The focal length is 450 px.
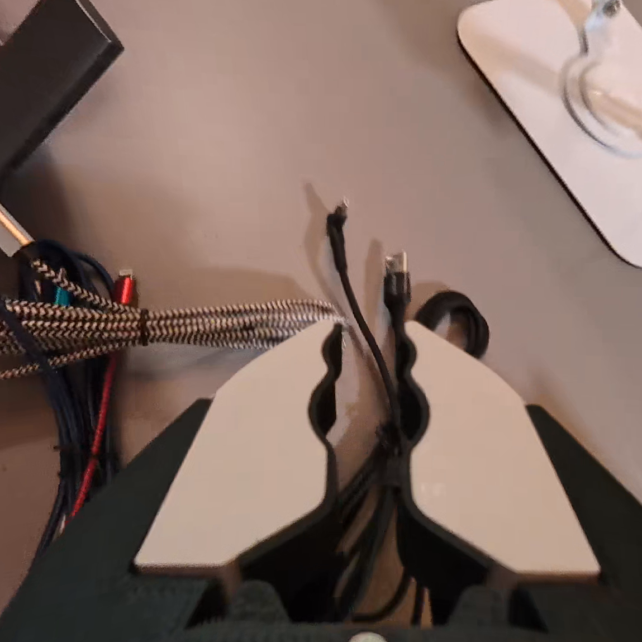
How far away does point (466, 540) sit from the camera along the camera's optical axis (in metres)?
0.063

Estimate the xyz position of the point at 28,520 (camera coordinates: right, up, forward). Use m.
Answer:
(-0.117, -0.083, 0.195)

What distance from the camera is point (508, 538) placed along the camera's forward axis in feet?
0.207

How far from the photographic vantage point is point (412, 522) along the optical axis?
0.226ft

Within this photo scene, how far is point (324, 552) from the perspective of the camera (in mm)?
74

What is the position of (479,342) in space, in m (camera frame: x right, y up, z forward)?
(0.091, -0.013, 0.242)

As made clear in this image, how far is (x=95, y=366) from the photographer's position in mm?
211

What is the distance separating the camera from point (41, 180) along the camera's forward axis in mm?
246

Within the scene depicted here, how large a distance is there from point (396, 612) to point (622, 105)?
36.3 cm

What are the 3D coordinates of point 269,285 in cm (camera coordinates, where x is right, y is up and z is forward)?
(-2.4, 1.7, 24.4)

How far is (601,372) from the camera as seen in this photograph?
0.831 ft

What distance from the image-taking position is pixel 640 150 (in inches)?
12.07

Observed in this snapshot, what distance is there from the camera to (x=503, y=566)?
2.34 inches
